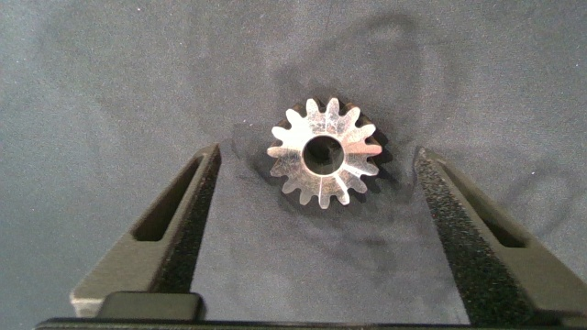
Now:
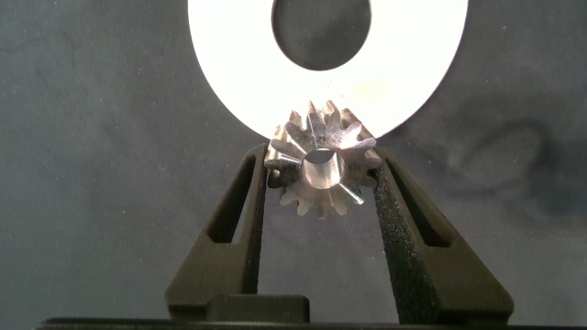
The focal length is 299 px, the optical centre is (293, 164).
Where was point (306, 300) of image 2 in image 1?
on the gripper
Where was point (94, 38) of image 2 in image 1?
out of view
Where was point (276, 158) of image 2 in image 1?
moved
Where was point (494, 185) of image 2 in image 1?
out of view
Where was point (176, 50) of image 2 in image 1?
out of view
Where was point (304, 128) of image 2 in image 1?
moved
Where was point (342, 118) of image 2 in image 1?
moved
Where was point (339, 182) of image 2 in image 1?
moved
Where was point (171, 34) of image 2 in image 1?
out of view
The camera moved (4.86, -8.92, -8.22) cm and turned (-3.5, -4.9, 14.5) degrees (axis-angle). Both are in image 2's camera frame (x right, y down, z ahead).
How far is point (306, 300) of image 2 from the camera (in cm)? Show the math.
In image 1: it moves with the camera, so can't triangulate
Estimated depth ≈ 6.1 cm
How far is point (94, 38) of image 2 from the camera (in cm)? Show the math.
In image 1: out of view, so can't triangulate
Estimated depth ≈ 16.7 cm
